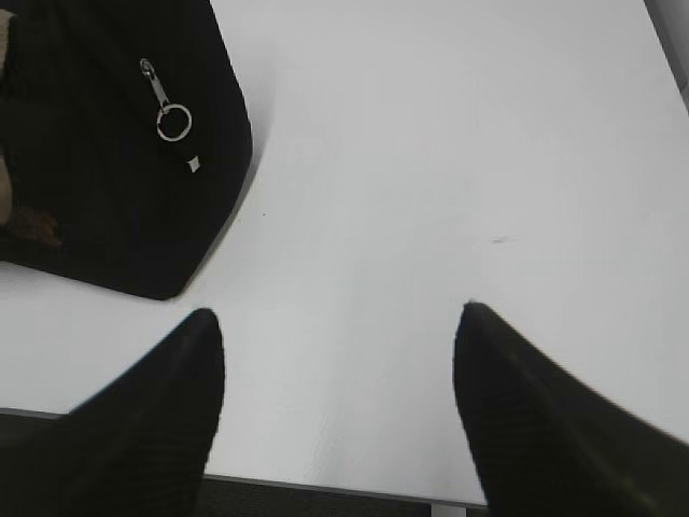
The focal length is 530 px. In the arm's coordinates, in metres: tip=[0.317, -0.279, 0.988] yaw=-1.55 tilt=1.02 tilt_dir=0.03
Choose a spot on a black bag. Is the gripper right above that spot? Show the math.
Black bag: pixel (108, 139)
Spot straight below the gripper: (344, 507)
Offset right in the image ~ -0.134 m
Offset up in the image ~ 0.180 m
Image right, in the arm's axes = (cos(yaw), sin(yaw)) = (cos(-1.55), sin(-1.55)) = (0.021, -1.000)
Image up, in the arm's axes = (-sin(yaw), cos(yaw)) = (1.000, 0.021)
Move = offset right * image right + offset up * image up = -0.134 * (0.021, -1.000) + 0.180 * (1.000, 0.021) = (0.177, 0.138) m
Target = tip + move = (0.317, -0.279) + (0.177, 0.138) = (0.494, -0.141) m
Distance to move = sqrt(0.177**2 + 0.138**2) = 0.224 m
Lined up (within 0.02 m)? 0.224 >= 0.02, so no
